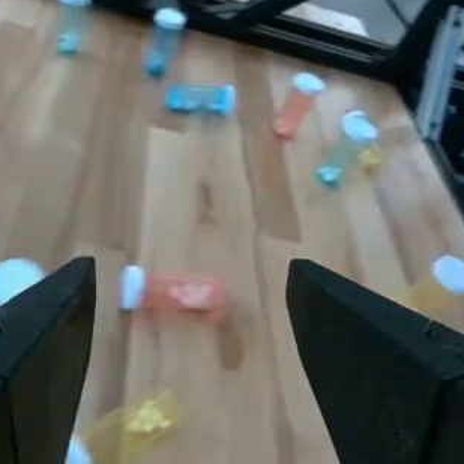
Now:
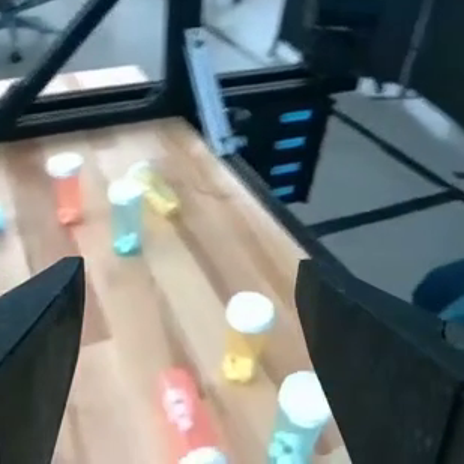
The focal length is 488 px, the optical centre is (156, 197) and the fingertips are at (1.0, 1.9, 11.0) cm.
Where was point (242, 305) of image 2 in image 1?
[447, 267]
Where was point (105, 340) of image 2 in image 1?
[297, 243]
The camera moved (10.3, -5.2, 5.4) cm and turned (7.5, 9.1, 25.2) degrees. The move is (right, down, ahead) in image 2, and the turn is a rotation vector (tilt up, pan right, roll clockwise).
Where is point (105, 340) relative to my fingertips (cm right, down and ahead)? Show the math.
In image 1: (297, 243)
Lens distortion: small
Corrected for the turn = (297, 243) rotated by (-7.5, -9.1, -25.2) degrees = (239, 257)
Shift in x = 239 - 105 = 134 px
Pixels from centre = 239 - 156 = 83 px
Depth = (focal length × move right - pixels from centre × move ahead) / shift = (488 × 10.3 - 83 × 5.4) / 134 = (5026.4 - 448.2) / 134 = 4578.2 / 134 = 34.2 cm
Right of the camera = (x - centre x) × depth / focal length = (105 - 156) × 34.2 / 488 = -3.6 cm
Down from the camera = (y - centre y) × depth / focal length = (340 - 197) × 34.2 / 488 = 10.0 cm
Offset = (right, down, depth) - fingertips = (-3.6, 10.0, 34.2) - (1.0, 1.9, 11.0) = (-4.6, 8.1, 23.2) cm
Between the fingers? no
